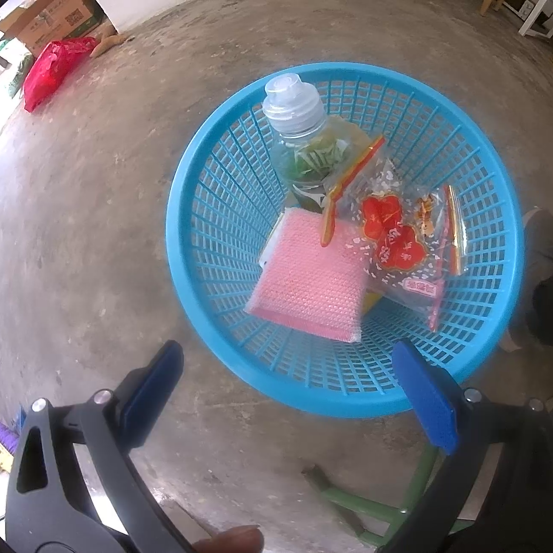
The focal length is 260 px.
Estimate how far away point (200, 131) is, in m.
0.157
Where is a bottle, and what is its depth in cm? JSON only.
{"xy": [312, 141], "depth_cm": 17.6}
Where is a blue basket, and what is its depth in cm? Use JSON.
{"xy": [226, 196], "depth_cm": 20.9}
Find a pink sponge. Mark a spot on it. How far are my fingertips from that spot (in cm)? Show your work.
Where the fingertips would meet: pixel (288, 339), depth: about 13.1 cm
Pink sponge: pixel (309, 286), depth: about 19.5 cm
Ahead = object depth - fingertip depth = 19.5 - 13.1 = 6.4 cm
Right of the fingertips: about 1.5 cm
Down from the fingertips: about -2.3 cm
Distance = sqrt(ahead^2 + right^2 + down^2) = sqrt(6.4^2 + 1.5^2 + (-2.3)^2) = 7.0 cm
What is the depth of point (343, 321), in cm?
18.5
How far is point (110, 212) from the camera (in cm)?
39.0
